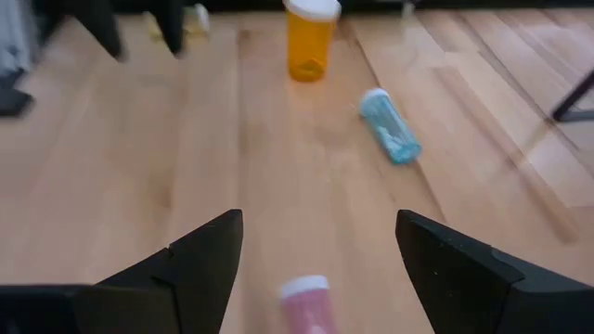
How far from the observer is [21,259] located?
175 mm

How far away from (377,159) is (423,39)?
20.9 centimetres

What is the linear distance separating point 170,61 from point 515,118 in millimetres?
337

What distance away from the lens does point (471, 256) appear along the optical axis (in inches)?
2.74

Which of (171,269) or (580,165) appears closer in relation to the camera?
(171,269)

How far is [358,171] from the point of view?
8.94 inches

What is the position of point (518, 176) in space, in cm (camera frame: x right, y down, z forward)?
(17.3, 0.6, 23.1)

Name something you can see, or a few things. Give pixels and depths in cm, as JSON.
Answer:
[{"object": "teal vial", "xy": [390, 125], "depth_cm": 23.9}, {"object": "pink vial", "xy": [306, 301], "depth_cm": 15.2}, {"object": "orange white-capped vial", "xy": [311, 37], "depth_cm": 26.1}]

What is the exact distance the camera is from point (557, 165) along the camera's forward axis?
24.0 cm

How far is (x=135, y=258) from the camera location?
0.178 metres

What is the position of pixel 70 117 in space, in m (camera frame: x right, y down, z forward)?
(-0.188, -0.043, 0.249)

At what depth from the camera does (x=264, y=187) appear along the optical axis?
214mm

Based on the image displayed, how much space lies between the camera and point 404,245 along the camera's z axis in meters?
0.100

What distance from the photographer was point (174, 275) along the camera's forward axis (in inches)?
2.40

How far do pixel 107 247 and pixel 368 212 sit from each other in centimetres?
16.7

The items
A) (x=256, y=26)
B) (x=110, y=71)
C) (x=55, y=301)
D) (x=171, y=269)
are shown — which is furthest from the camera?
(x=256, y=26)

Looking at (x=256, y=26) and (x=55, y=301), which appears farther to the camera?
(x=256, y=26)

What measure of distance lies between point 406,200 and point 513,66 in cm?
24.1
